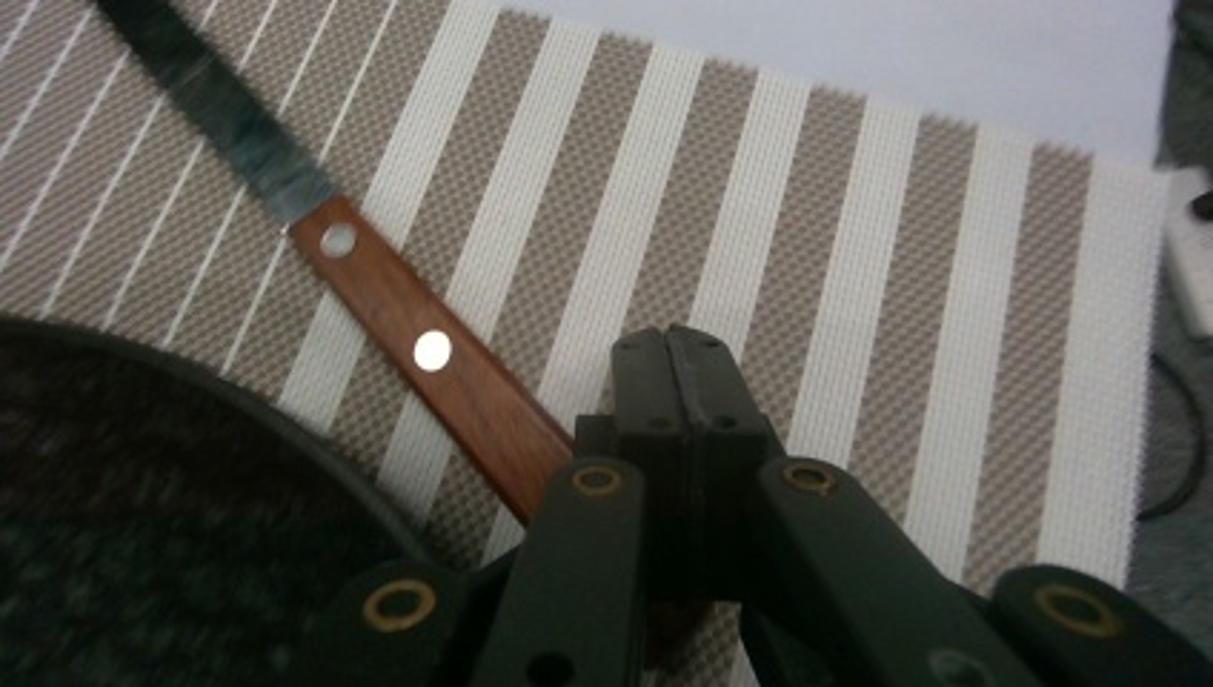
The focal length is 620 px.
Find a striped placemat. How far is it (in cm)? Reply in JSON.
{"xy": [616, 187], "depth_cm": 12.2}
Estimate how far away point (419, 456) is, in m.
0.11
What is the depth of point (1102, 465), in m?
0.11
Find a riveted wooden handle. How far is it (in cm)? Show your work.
Position in the image: (499, 422)
Edges: (406, 376), (466, 326)
Span in the image = √((466 - 406)² + (376 - 326)²) = 78 px
Real span ≈ 1.1 cm
Distance from the camera = focal length × real span / span in the image = 620 × 1.1 / 78 = 8.7 cm
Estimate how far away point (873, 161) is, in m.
0.12
